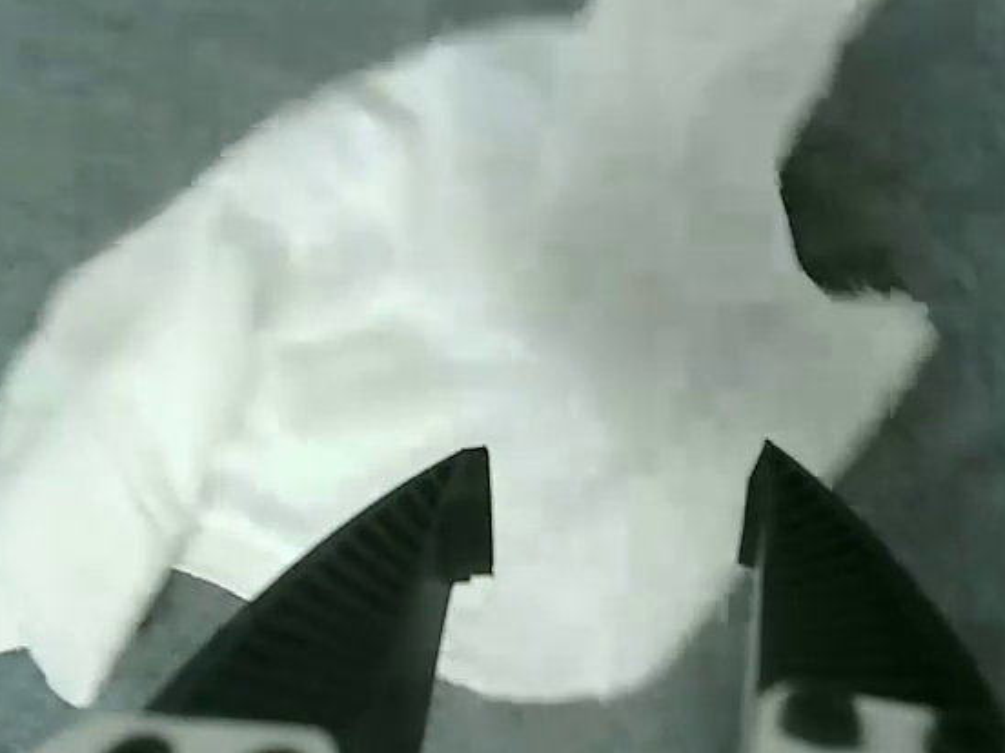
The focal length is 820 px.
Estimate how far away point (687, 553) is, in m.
0.24
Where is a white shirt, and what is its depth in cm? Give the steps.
Pixel: (505, 313)
Endpoints: (51, 300), (911, 300)
Span in pixels = 911 − 51 = 860 px
Actual span ≈ 28.4 cm
Distance = focal length × actual span / span in pixels = 820 × 28.4 / 860 = 27.1 cm
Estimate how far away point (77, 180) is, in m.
0.29
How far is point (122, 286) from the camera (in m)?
0.29
